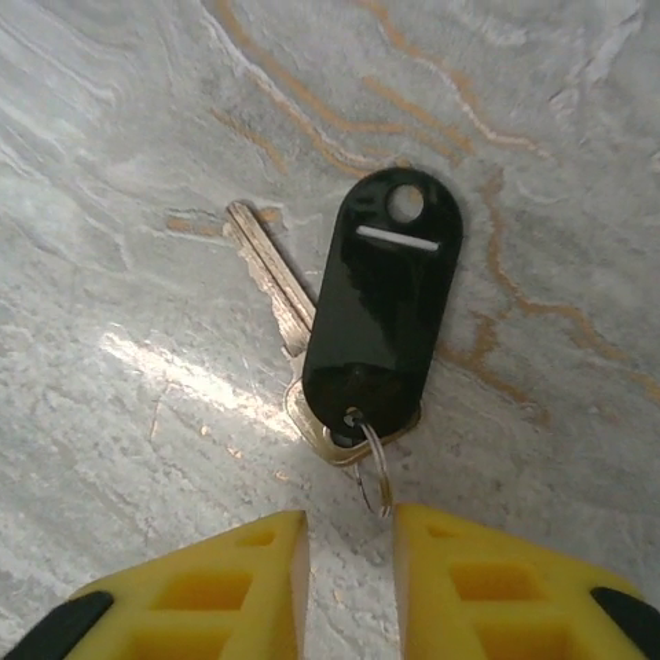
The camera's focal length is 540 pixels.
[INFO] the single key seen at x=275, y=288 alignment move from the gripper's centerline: 1.4 cm left, then 3.6 cm up.
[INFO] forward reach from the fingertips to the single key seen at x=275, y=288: 2.6 cm.
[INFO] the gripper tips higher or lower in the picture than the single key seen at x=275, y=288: Lower.
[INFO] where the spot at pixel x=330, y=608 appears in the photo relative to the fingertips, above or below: Below.
